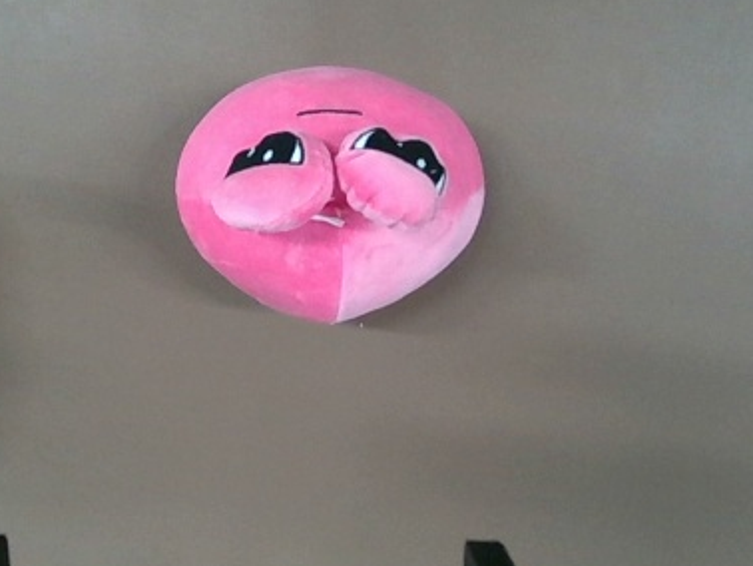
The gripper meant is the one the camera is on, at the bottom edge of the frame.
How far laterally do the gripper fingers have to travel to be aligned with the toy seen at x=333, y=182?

0.031 metres right.

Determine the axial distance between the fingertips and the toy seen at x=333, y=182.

0.226 metres.

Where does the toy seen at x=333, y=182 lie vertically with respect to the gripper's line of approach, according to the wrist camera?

0.082 metres up.

